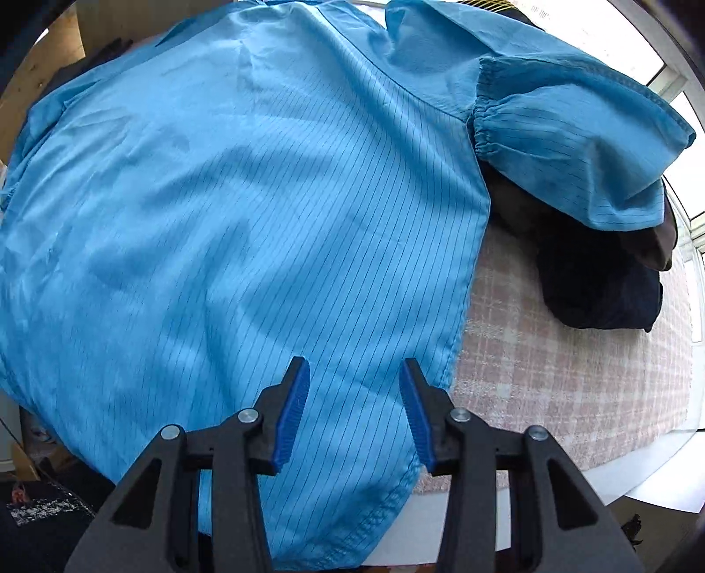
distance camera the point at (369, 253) 13.2 centimeters
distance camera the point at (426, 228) 13.6 centimeters
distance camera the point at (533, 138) 12.2 centimeters
